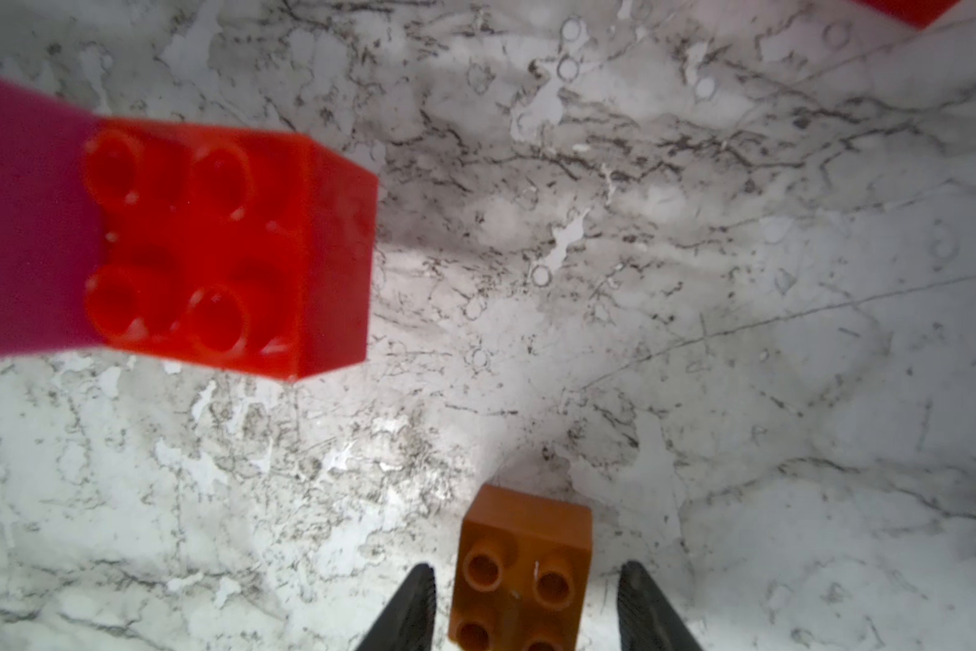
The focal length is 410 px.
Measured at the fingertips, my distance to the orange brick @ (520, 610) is 6mm.
